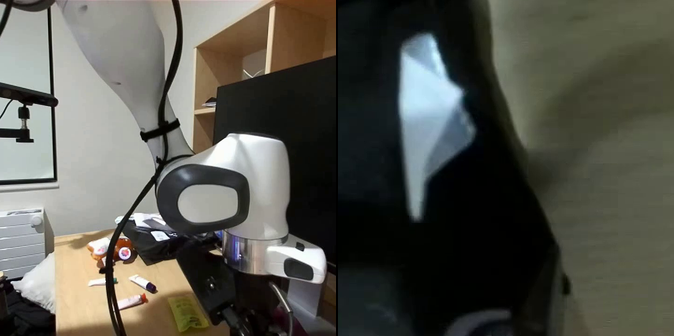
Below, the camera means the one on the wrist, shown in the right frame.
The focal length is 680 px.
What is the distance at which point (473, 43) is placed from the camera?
146mm

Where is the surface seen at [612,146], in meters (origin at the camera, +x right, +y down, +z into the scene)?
(0.029, -0.006, 0.186)

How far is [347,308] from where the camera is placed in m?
0.160

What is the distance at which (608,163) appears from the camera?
0.188 meters

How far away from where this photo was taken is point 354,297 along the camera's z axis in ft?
0.521

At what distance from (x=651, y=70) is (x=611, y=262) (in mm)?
58

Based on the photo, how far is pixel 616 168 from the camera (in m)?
0.188

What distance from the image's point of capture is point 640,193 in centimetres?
18.9

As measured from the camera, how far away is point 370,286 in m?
0.158

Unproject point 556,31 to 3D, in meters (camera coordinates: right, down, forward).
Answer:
(0.013, -0.035, 0.178)

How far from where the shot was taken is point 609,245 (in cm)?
19.6

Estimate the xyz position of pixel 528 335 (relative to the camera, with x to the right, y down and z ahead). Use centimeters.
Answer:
(0.4, 2.8, 11.5)

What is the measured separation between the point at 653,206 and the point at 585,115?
0.032 meters

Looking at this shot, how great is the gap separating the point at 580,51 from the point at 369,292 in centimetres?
7.9

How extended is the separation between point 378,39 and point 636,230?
9.1 centimetres

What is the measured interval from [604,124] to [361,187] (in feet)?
0.221

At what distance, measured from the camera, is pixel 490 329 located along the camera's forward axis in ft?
0.383
